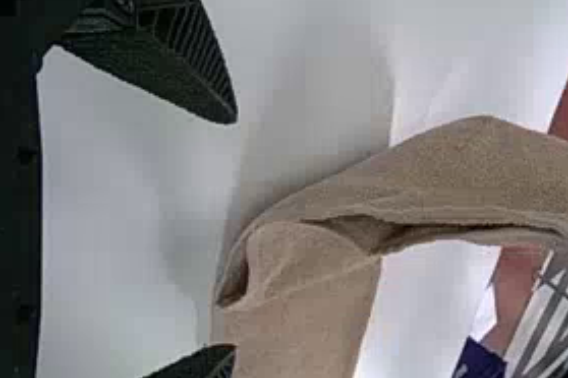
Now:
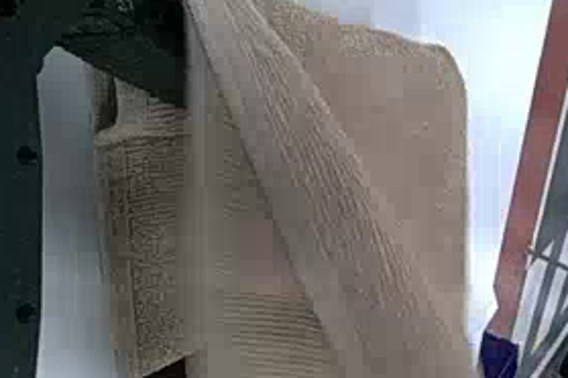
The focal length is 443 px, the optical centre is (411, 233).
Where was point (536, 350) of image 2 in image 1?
[528, 371]
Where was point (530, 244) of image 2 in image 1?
[540, 269]
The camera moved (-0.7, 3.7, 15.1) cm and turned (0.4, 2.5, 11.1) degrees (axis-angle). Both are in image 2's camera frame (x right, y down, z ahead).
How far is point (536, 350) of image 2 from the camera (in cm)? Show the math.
In image 1: (528, 371)
Lens distortion: small
Without the rotation = (528, 371) rotated by (-0.4, -2.5, -11.1) degrees = (532, 350)
Shift in x = 532 − 536 = -4 px, too small to triangulate
Depth by eye ≈ 578.3 cm
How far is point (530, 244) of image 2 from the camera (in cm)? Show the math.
In image 1: (540, 269)
Lens distortion: small
Without the rotation = (540, 269) rotated by (-0.4, -2.5, -11.1) degrees = (524, 248)
Shift in x = 524 − 530 = -6 px, too small to triangulate
Depth by eye ≈ 374.5 cm
